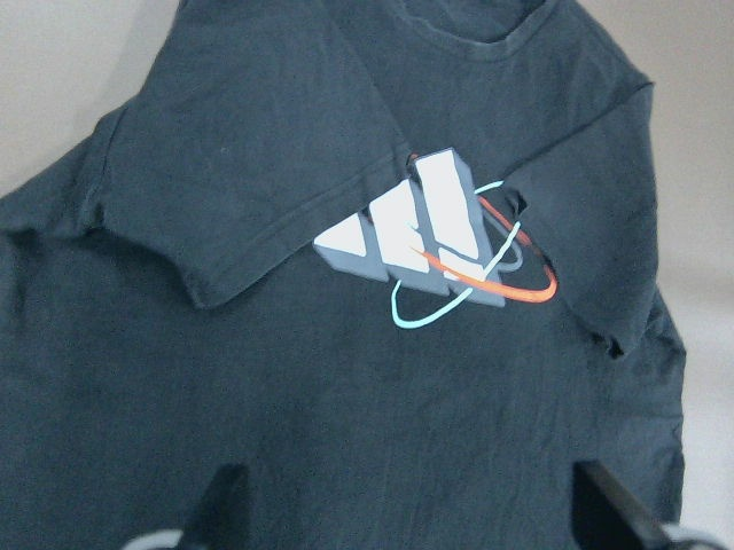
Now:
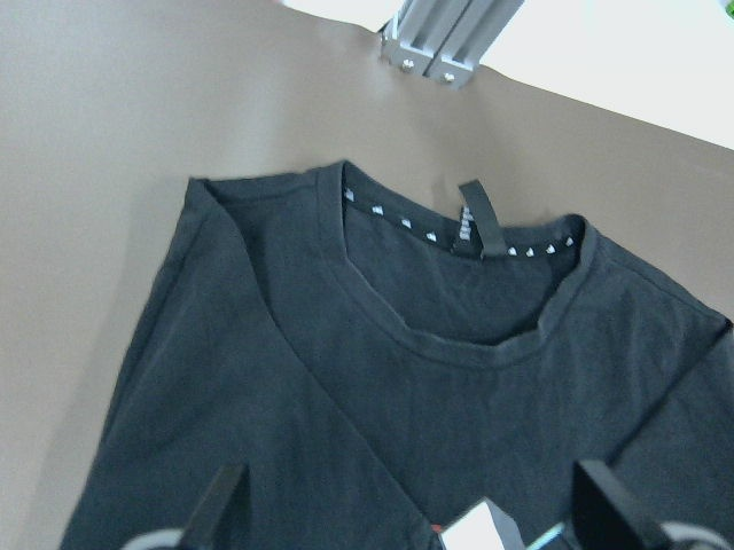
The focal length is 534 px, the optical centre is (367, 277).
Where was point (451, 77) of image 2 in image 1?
out of view
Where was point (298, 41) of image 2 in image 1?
out of view
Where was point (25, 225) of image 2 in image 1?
out of view
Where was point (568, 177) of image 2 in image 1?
out of view
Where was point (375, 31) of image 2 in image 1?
out of view
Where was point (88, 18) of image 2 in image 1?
out of view
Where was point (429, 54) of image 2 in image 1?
out of view
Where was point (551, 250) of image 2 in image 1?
out of view
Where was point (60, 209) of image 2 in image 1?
out of view
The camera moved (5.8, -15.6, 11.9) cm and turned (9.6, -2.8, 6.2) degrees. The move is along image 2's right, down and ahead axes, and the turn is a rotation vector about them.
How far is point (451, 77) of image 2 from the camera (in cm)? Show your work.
Same point in image 1: out of view, so can't triangulate
Estimated depth: about 38.0 cm
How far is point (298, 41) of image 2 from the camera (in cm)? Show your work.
Same point in image 1: out of view, so can't triangulate
Estimated depth: about 35.9 cm
